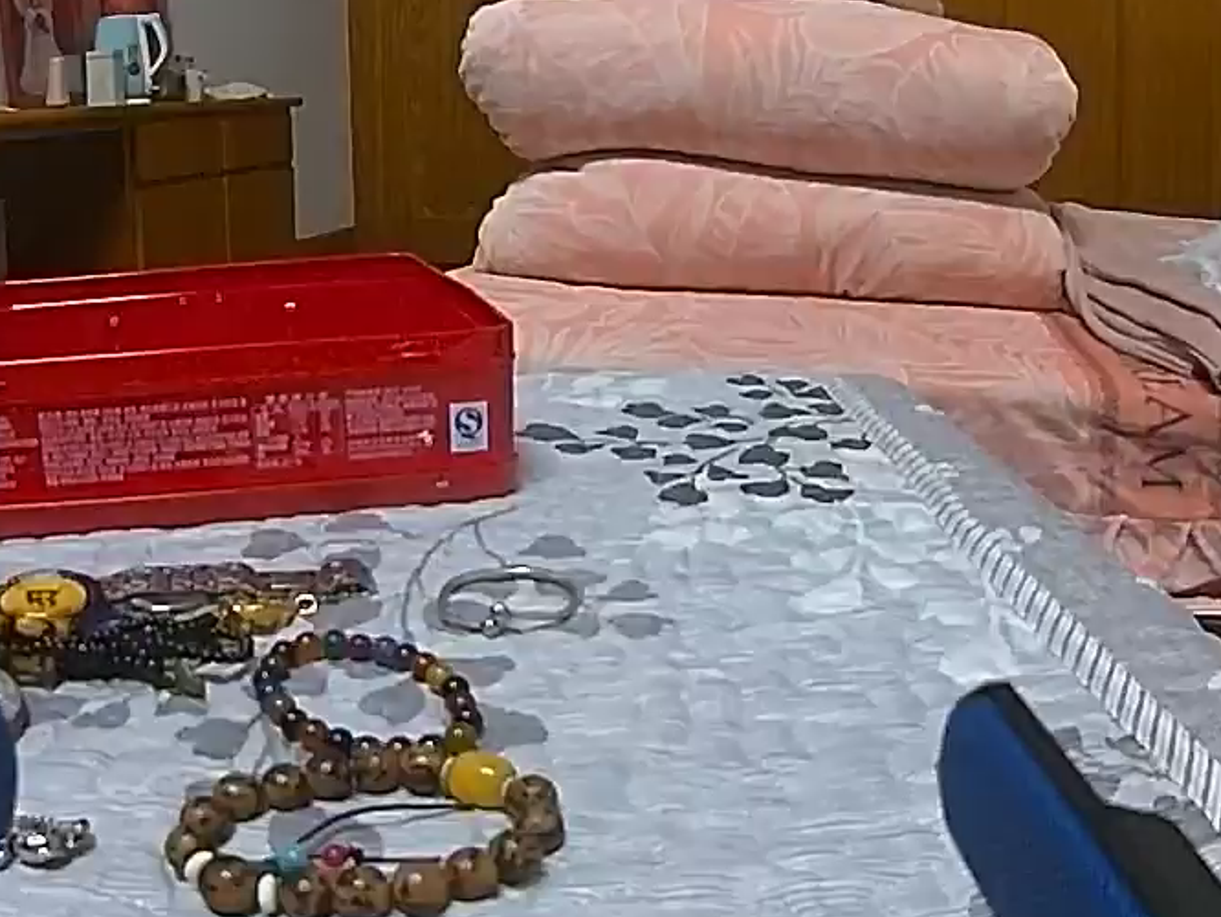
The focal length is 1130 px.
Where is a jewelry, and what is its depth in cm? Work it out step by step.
Location: (479, 618)
Opposite edges: (433, 611), (582, 588)
Apparent size = √((582 - 433)² + (611 - 588)²) = 151 px
Physical size ≈ 4.9 cm
Distance from the camera = focal length · physical size / apparent size = 1130 · 4.9 / 151 = 36.7 cm
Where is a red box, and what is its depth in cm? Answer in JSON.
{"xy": [286, 386], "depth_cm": 41.5}
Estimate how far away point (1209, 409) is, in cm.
79.7
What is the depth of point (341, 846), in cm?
23.3
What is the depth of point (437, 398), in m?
0.432
